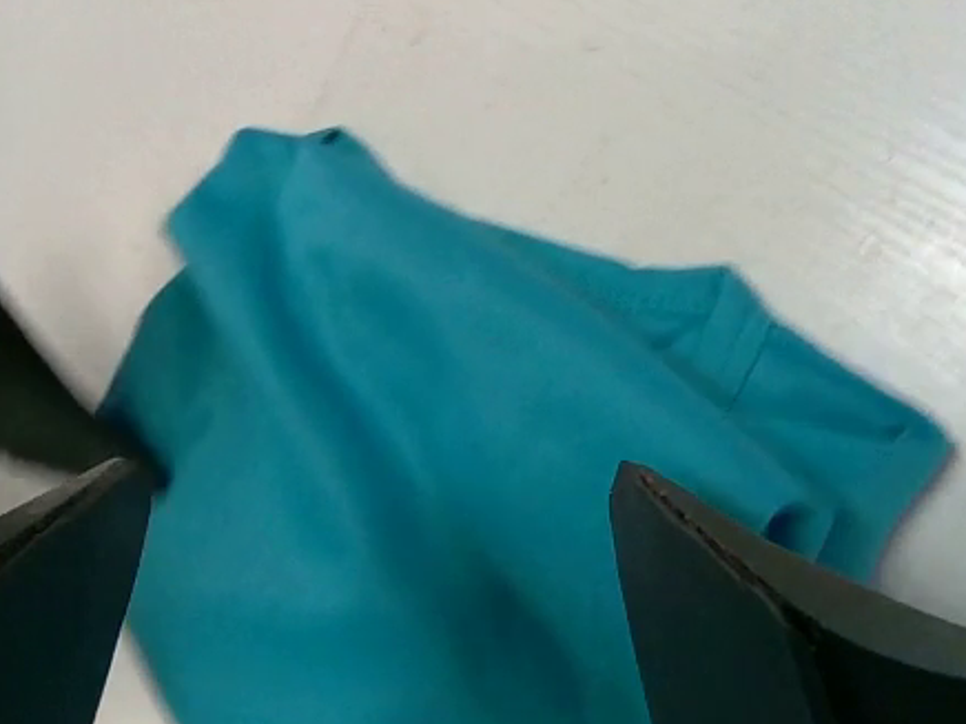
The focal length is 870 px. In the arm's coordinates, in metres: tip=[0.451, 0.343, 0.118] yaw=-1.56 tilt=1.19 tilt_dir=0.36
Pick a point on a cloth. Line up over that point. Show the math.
Cloth: at (393, 395)
Where the gripper would land: (568, 497)
Offset right in the image ≈ -0.051 m
Offset up in the image ≈ 0.028 m
Image right, in the arm's axes = (cos(yaw), sin(yaw)) = (cos(-1.56), sin(-1.56)) = (0.011, -1.000)
Image up, in the arm's axes = (-sin(yaw), cos(yaw)) = (1.000, 0.011)
Move = offset right * image right + offset up * image up = -0.051 * (0.011, -1.000) + 0.028 * (1.000, 0.011) = (0.027, 0.051) m
Goal = tip + move = (0.451, 0.343) + (0.027, 0.051) = (0.478, 0.394) m
Distance to move = sqrt(0.027^2 + 0.051^2) = 0.058 m
Lined up before the move (within 0.02 m)? 0.058 >= 0.02, so no
